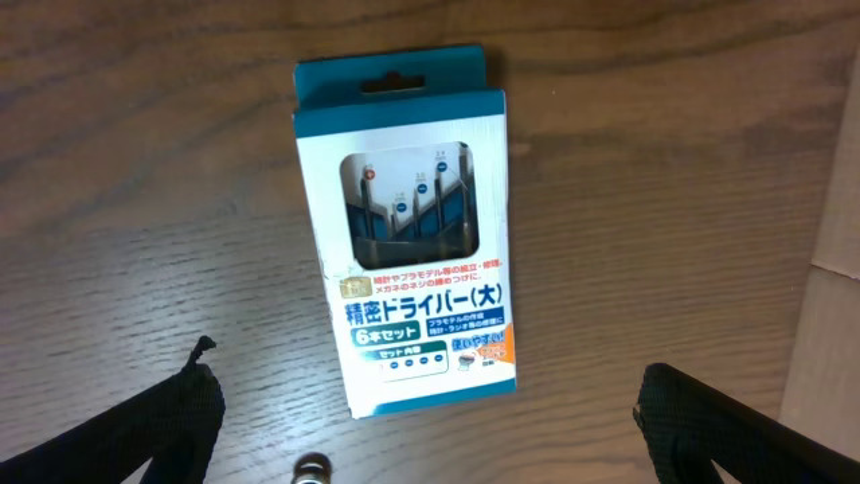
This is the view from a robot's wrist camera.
longest side of the box located at 398,118:
14.7 cm.
the box located at 398,118_width:
7.3 cm.
the box located at 398,118 range from camera:
15.5 cm.
